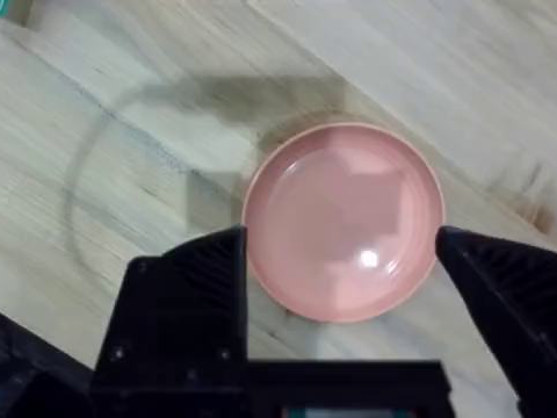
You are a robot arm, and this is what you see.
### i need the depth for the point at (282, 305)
Somewhere near 0.382 meters.

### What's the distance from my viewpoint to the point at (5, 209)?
Its depth is about 0.364 meters.

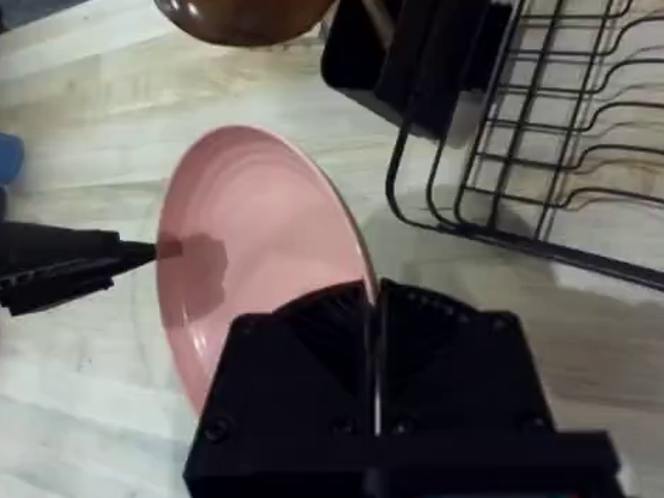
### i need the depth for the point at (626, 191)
Somewhere near 0.333 meters.

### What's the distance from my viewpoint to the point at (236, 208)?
Its depth is about 0.234 meters.

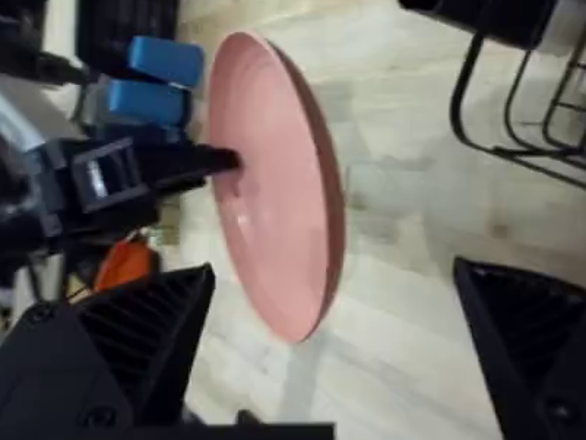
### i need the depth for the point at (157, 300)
Somewhere near 0.170 meters.

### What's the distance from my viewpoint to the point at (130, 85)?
Its depth is about 0.907 meters.

